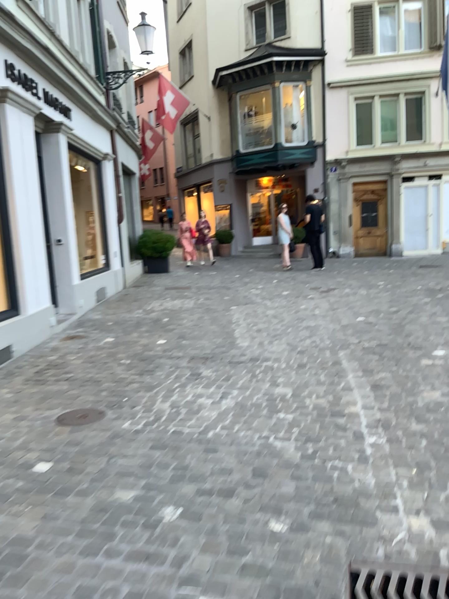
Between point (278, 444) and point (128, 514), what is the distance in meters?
1.00

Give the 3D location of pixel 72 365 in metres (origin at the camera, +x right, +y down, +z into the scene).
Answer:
(-1.38, 0.66, 4.55)

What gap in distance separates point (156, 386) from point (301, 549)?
7.09 feet

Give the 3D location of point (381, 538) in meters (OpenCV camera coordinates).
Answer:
(0.65, 1.01, 2.05)

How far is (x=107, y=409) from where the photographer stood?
350cm

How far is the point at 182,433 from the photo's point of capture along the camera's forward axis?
122 inches

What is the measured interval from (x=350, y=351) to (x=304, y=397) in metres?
1.35

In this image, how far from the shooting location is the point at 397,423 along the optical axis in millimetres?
3115

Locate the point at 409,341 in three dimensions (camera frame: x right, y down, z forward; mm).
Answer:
(1858, 487, 4988)

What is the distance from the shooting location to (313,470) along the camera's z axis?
2.61 meters

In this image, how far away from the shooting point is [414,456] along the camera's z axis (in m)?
2.69

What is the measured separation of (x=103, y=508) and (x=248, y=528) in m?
0.69

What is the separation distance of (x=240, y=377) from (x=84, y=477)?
1812mm

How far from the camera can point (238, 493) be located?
241 cm

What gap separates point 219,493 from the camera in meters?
2.41

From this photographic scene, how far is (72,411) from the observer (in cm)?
346

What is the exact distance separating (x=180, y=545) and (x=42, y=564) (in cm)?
54

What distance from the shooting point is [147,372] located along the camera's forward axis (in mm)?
4316
